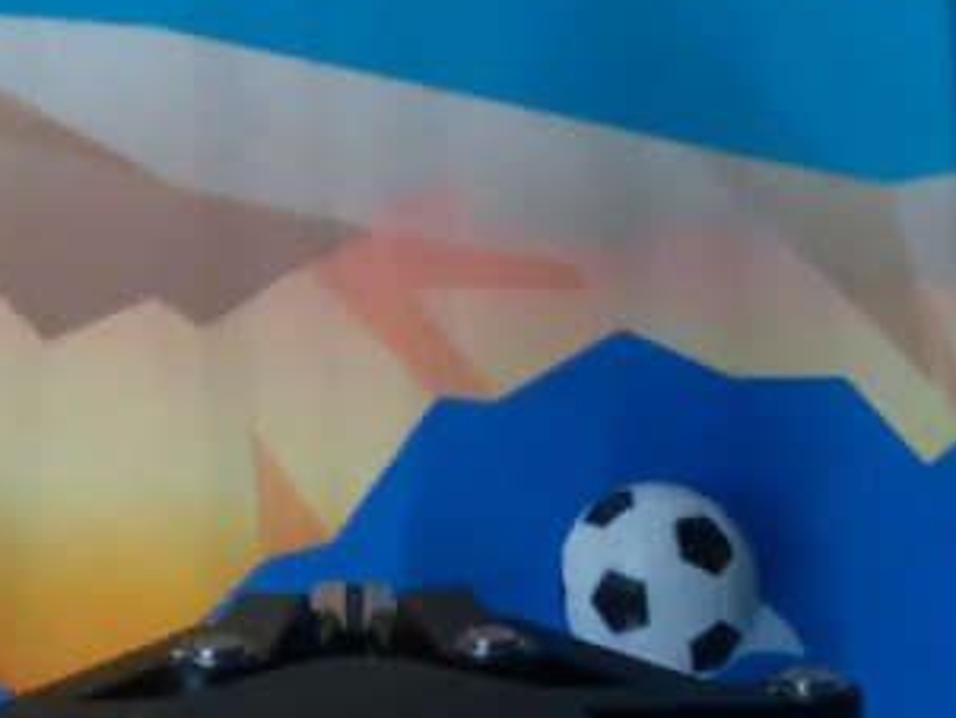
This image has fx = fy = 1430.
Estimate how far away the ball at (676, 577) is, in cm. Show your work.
Real span ≈ 3.4 cm
Opposite edges: (567, 543), (758, 603)
Span in pixels = √((758 - 567)² + (603 - 543)²) = 200 px
Distance from the camera = focal length · real span / span in pixels = 1430 · 3.4 / 200 = 24.3 cm
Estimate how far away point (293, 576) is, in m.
0.281
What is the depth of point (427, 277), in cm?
28.3
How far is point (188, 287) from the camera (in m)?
0.285
